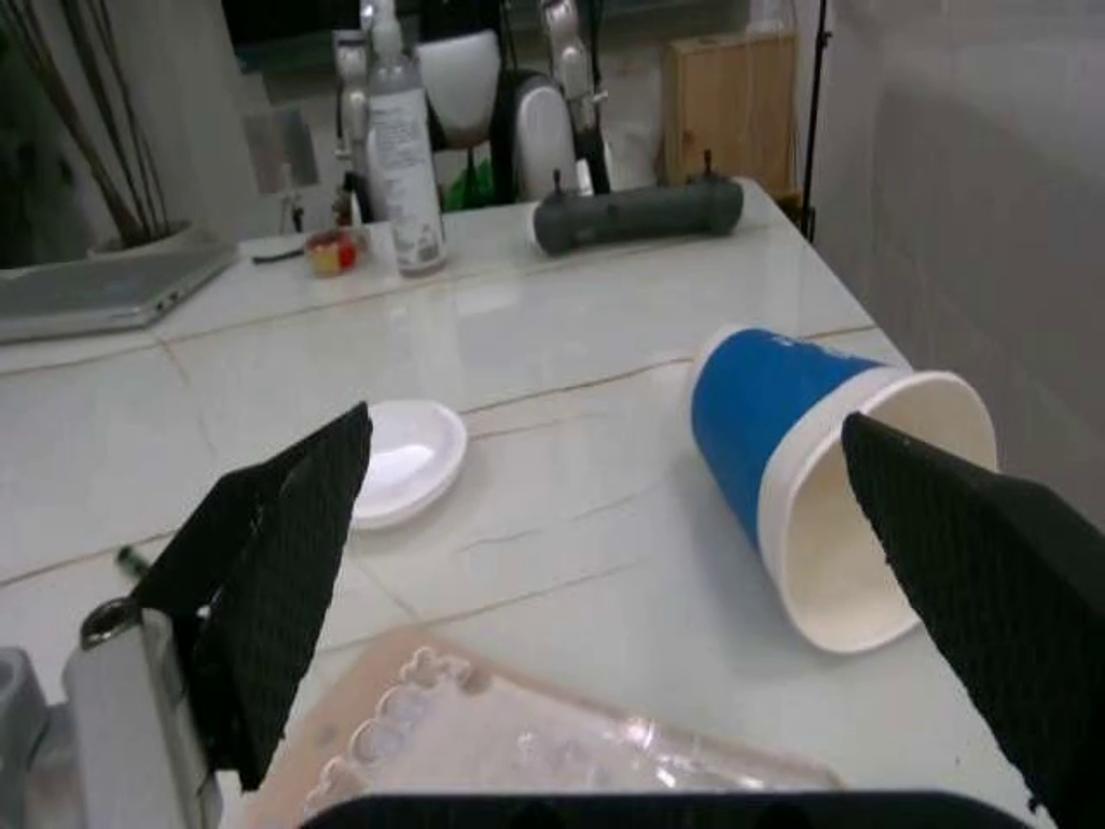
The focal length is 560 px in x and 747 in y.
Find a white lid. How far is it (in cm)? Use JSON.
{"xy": [401, 456], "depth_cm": 33.8}
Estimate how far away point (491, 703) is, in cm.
22.0
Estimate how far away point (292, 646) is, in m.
0.09
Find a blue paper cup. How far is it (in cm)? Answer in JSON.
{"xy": [810, 449], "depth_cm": 20.6}
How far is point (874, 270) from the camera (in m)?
1.48
